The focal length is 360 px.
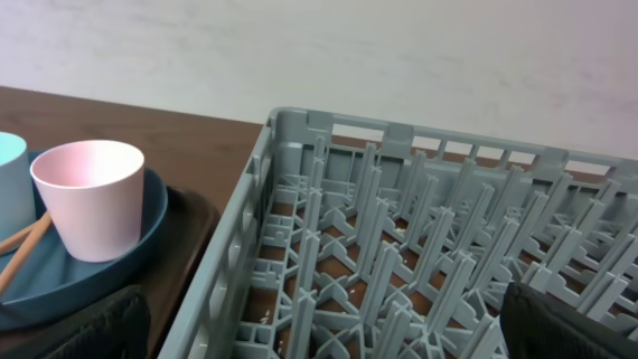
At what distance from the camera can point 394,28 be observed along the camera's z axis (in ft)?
1.71

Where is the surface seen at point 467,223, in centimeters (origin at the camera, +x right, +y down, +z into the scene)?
(14.3, 4.2, 35.0)

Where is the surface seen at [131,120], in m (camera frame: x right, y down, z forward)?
(-0.288, -0.091, 0.554)

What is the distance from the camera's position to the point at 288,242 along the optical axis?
33.6 centimetres

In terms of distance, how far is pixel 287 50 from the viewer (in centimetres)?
54.6

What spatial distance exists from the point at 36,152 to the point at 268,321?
27.9 cm

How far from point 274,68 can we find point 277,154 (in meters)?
0.21

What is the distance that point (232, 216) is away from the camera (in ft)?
0.67

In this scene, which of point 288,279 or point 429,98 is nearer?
point 288,279

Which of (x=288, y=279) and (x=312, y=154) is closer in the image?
(x=288, y=279)

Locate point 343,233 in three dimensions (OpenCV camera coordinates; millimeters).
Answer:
(25, 56, 378)

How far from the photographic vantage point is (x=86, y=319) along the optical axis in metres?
0.07

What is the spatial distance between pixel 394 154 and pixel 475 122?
24.6cm

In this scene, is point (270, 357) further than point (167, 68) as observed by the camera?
No

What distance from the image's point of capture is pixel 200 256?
0.33 metres

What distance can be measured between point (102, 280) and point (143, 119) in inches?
14.93

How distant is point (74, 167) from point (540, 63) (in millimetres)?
602

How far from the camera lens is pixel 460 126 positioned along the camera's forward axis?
1.938ft

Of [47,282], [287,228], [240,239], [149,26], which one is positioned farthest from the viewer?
[149,26]

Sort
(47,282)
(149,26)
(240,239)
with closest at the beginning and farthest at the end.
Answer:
(240,239), (47,282), (149,26)

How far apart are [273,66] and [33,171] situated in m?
0.37

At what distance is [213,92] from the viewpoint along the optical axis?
23.00 inches

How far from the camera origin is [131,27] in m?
0.54
